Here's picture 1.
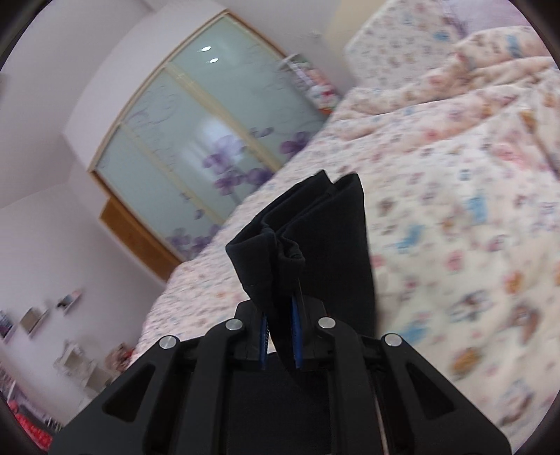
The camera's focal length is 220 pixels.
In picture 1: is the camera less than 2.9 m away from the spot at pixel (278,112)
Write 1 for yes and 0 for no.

1

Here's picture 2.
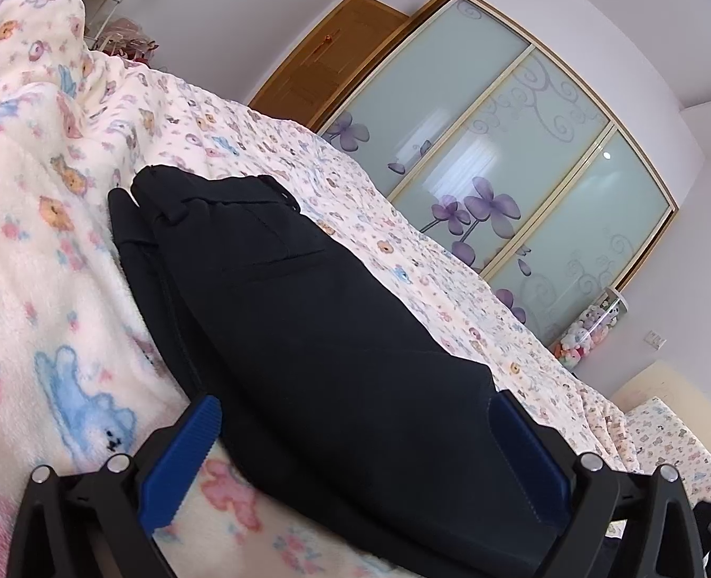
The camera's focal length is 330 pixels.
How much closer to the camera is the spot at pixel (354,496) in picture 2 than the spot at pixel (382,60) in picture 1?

0.4 m.

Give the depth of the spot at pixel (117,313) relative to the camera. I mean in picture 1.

2.1 m.

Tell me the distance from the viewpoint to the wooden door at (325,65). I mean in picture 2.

2.5 m.

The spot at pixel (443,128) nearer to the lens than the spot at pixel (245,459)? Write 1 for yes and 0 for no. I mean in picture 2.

0

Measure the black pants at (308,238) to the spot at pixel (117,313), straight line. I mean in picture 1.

3.2 m.

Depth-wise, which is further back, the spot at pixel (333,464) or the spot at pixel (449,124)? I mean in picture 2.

The spot at pixel (449,124).

